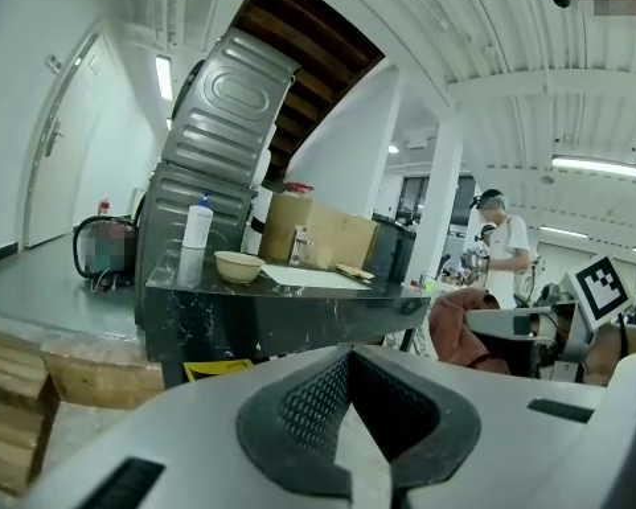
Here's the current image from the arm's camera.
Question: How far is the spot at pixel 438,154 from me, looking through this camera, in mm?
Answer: approx. 1847 mm

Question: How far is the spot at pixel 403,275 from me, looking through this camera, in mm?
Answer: approx. 2200 mm

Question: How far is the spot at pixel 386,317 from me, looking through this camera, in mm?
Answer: approx. 662 mm

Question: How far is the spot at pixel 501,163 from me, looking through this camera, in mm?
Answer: approx. 2293 mm

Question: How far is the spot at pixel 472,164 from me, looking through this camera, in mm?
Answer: approx. 2368 mm

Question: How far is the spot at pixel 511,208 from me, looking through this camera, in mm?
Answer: approx. 3447 mm

